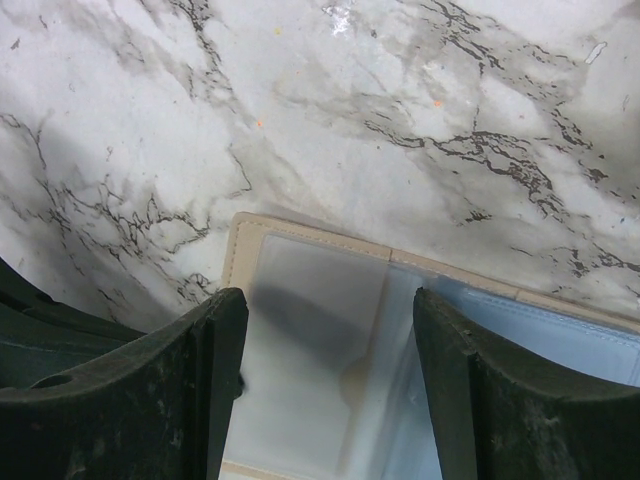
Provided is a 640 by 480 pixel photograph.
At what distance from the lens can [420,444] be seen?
161 millimetres

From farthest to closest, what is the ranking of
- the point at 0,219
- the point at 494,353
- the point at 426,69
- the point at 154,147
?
1. the point at 0,219
2. the point at 154,147
3. the point at 426,69
4. the point at 494,353

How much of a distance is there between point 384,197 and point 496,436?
0.093m

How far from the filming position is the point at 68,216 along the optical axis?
0.206 m

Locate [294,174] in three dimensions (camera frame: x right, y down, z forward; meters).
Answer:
(-0.009, -0.024, 0.159)

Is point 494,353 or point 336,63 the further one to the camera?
point 336,63

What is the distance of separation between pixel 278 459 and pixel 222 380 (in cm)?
7.7

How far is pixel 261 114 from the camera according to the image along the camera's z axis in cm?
15.9

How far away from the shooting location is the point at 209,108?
16.6 centimetres

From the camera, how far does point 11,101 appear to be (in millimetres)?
203

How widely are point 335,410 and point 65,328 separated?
0.337ft

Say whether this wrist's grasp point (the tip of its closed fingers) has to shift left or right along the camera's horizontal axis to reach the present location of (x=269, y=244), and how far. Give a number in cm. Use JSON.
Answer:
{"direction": "left", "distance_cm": 2.2}

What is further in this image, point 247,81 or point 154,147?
point 154,147

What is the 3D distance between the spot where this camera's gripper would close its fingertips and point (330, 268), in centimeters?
1.2

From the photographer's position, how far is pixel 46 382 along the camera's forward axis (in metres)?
0.074

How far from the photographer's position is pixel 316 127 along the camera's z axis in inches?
6.00

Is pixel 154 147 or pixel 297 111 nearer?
pixel 297 111

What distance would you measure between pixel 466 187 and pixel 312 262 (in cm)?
5.9

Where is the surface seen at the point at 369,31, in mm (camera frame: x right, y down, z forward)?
(16, -67, 139)

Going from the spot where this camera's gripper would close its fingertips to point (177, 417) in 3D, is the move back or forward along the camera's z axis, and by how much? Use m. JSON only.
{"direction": "back", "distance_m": 0.058}

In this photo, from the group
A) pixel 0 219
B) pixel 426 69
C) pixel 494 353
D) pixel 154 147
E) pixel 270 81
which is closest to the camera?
pixel 494 353

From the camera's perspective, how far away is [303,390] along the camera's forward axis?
0.168 meters

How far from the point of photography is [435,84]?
13.5 centimetres

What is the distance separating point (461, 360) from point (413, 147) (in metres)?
0.077

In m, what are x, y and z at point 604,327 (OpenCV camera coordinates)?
(0.089, 0.028, 0.130)

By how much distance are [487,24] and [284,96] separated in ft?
0.229

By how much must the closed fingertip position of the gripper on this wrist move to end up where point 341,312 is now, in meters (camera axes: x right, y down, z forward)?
(0.005, 0.007, 0.009)
